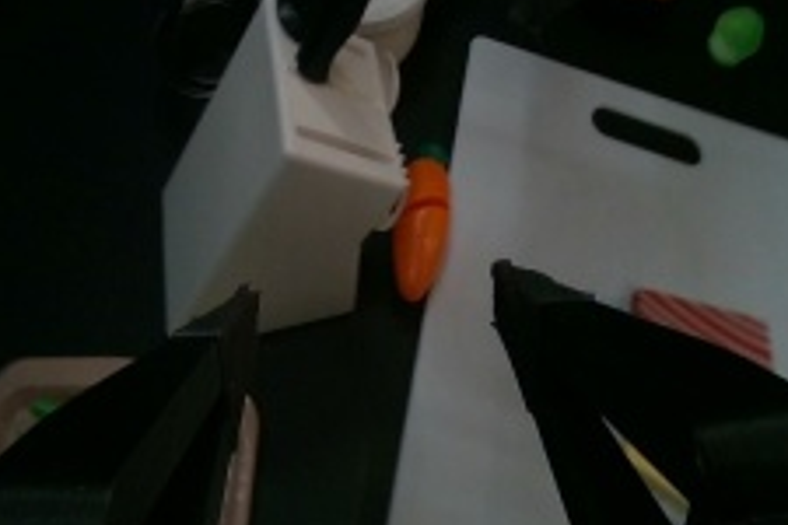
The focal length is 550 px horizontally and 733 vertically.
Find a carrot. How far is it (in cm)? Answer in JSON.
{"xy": [425, 222], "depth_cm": 33.5}
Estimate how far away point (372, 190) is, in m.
0.253
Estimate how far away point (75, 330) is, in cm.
31.9
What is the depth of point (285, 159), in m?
0.223
